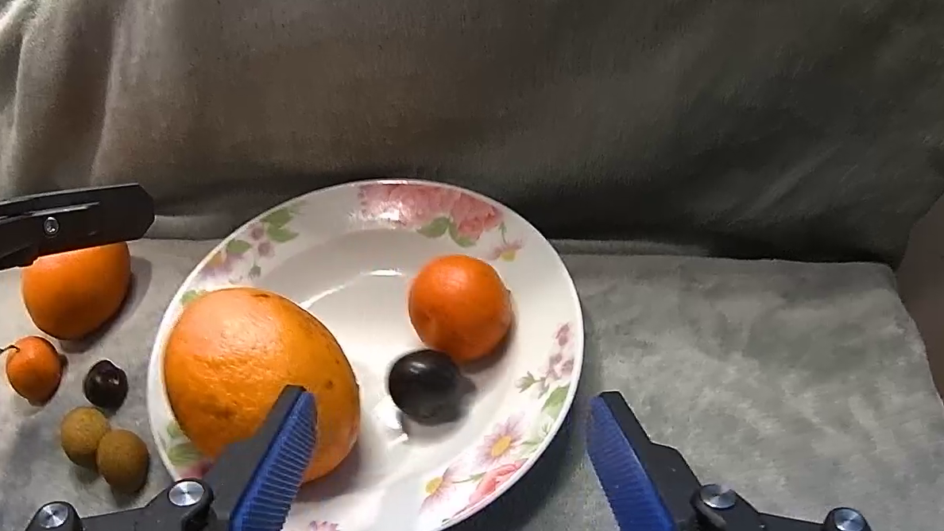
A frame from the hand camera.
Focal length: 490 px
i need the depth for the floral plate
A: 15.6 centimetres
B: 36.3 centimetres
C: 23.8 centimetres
C
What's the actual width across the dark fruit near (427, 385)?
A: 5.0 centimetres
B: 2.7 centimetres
B
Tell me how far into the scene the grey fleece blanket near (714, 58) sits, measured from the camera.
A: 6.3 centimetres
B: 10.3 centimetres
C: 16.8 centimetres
C
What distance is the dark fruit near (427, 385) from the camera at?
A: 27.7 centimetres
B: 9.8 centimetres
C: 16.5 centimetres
C
